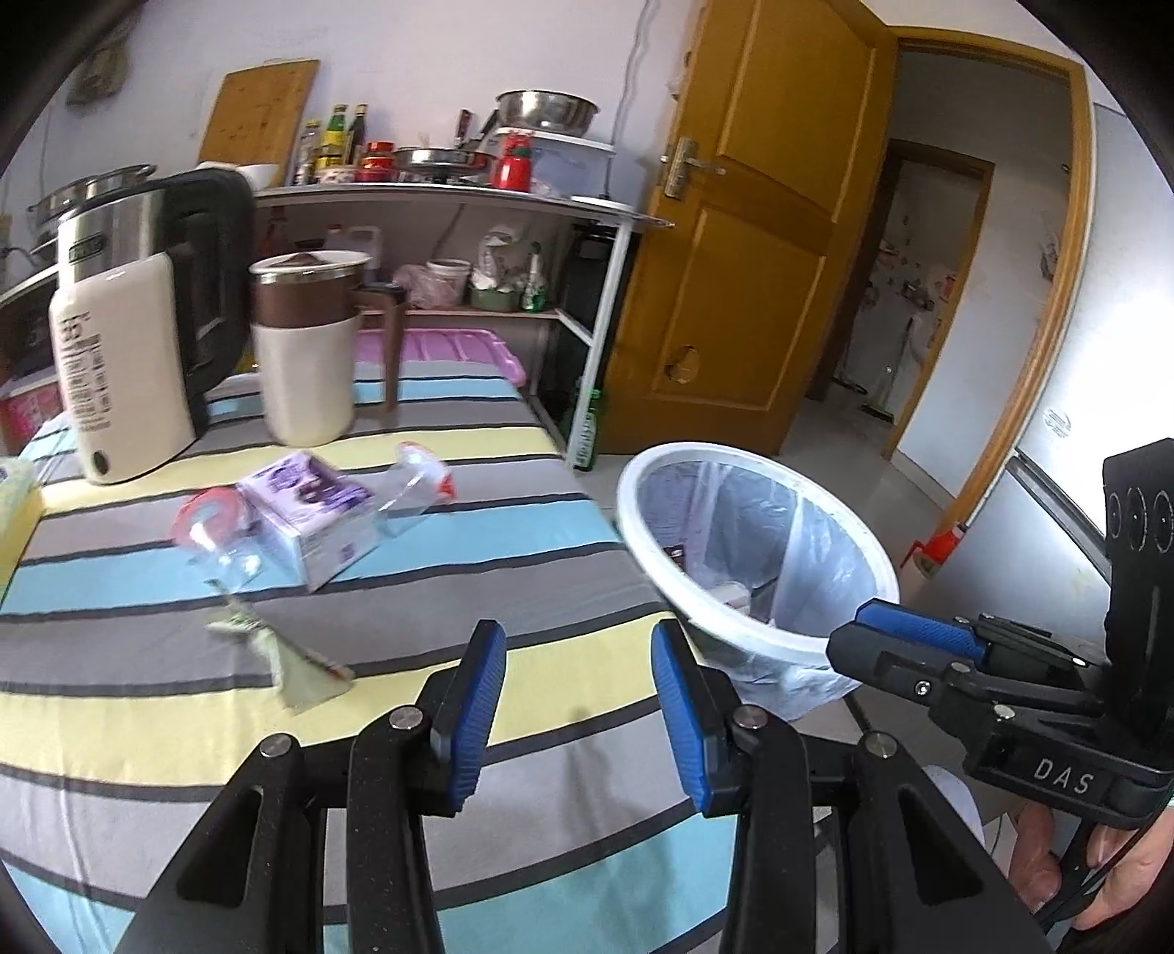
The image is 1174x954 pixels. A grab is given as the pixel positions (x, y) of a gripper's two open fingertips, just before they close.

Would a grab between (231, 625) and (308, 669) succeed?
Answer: No

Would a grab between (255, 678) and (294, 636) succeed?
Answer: Yes

